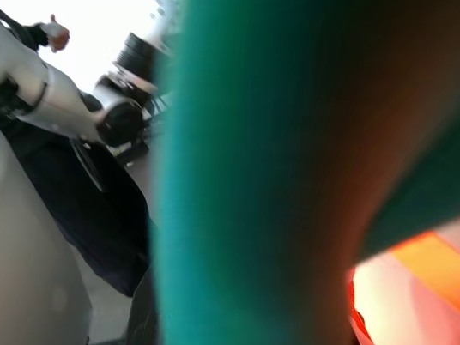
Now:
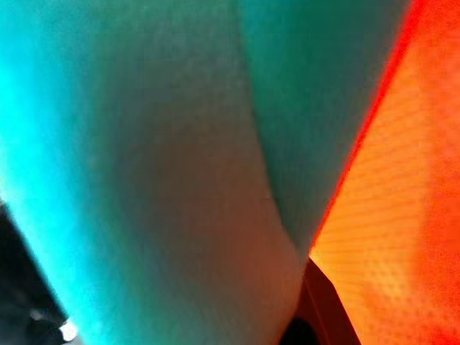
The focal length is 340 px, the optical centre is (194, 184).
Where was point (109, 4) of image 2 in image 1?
out of view
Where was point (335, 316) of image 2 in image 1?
on the gripper
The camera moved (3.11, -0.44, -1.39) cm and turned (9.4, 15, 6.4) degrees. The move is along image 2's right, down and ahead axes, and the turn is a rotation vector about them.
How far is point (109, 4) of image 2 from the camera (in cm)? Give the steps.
Same point in image 1: out of view, so can't triangulate
Estimated depth ≈ 4.5 cm
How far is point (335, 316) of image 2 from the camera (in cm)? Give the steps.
Same point in image 1: it moves with the camera, so can't triangulate
Estimated depth ≈ 6.6 cm
